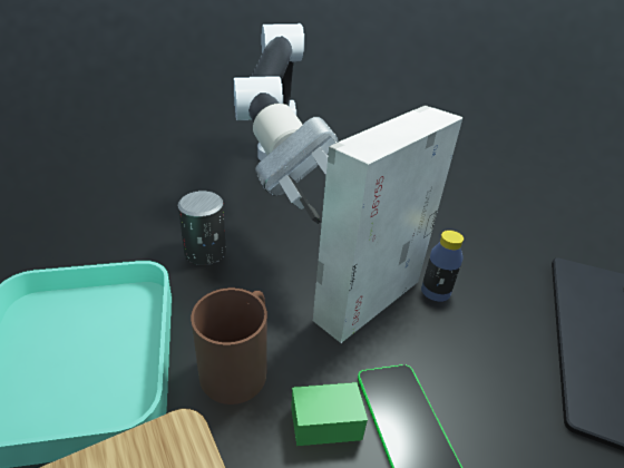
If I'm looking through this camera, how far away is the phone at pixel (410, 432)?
0.538 m

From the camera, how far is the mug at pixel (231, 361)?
0.503 m

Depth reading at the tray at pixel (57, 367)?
0.567 m

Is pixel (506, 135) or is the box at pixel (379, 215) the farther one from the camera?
pixel (506, 135)

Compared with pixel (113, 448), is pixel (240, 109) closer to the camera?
no

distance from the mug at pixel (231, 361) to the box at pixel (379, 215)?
0.245 m

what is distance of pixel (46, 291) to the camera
0.674 m

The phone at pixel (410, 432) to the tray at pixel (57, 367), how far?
0.456 m

